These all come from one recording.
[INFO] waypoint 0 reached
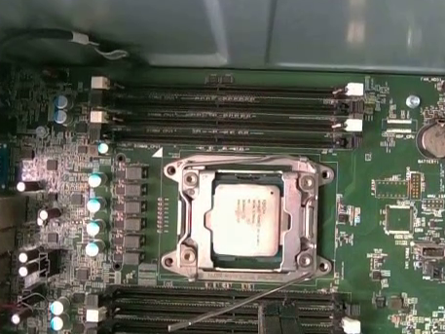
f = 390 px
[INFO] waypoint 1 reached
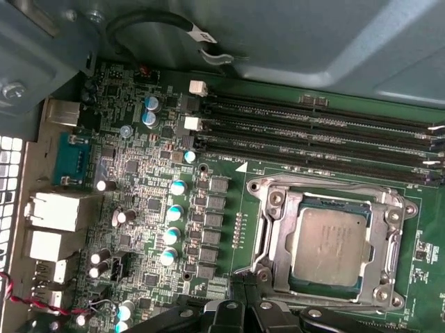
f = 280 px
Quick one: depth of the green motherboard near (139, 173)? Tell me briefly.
That's 16.7 cm.

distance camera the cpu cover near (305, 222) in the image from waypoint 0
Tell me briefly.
22.7 cm or so.

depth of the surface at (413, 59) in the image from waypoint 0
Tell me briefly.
Looks like 20.3 cm.

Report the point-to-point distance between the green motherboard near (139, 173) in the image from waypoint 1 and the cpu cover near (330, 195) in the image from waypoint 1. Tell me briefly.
Roughly 11.5 cm in a straight line.

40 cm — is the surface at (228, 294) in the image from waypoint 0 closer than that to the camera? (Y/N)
Y

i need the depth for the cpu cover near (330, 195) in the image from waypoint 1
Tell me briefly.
Roughly 16.3 cm.

